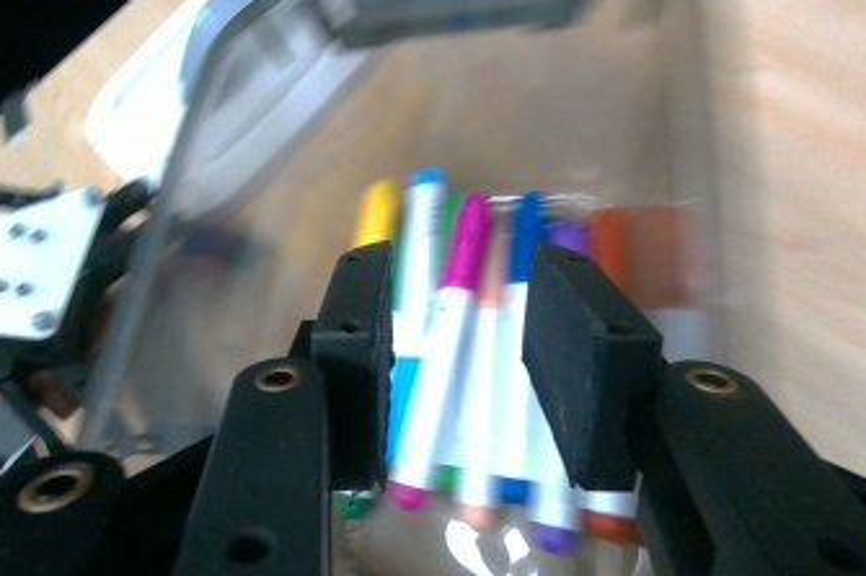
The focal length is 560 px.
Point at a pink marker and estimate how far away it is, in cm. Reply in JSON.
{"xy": [453, 316], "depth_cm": 24.2}
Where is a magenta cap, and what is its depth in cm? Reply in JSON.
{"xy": [471, 223], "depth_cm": 25.0}
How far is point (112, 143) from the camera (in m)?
0.394
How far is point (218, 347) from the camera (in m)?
0.307
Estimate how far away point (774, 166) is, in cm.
25.1
